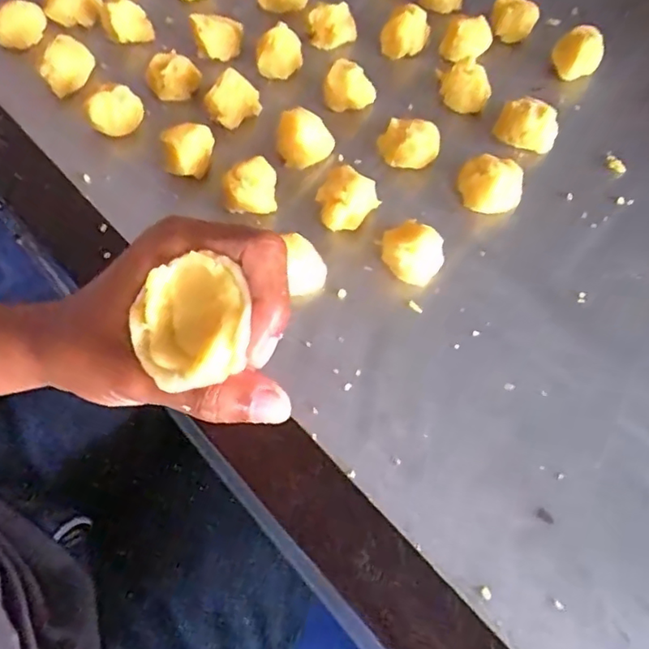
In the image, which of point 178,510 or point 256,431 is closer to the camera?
point 256,431

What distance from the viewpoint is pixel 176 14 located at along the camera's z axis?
422 millimetres

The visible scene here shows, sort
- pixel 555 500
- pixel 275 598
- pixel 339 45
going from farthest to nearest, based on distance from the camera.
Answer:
pixel 339 45 → pixel 275 598 → pixel 555 500

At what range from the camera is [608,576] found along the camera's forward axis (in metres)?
0.239

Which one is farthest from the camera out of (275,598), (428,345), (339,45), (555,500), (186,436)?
(339,45)

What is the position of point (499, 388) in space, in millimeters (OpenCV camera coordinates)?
(87, 32, 284)

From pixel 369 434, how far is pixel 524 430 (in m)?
0.075

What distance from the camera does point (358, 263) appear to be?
321mm

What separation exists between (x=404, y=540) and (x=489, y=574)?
0.039m

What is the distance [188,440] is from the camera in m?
0.362

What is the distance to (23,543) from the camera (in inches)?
12.75

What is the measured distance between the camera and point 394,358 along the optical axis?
29.1 cm

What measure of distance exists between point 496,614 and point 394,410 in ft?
0.313

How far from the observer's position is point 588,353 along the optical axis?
296mm

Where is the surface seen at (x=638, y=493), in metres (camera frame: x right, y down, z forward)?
(0.139, 0.075, 0.253)

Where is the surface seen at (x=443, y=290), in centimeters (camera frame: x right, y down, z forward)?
(6.5, -1.8, 31.2)

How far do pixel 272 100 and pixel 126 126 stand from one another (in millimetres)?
119

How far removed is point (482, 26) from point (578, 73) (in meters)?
0.075

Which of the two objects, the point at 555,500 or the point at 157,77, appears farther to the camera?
the point at 157,77

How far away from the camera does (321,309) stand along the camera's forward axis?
0.307 metres

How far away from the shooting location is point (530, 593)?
238mm

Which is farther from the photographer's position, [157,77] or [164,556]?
[157,77]

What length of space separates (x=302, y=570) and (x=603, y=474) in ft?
0.552
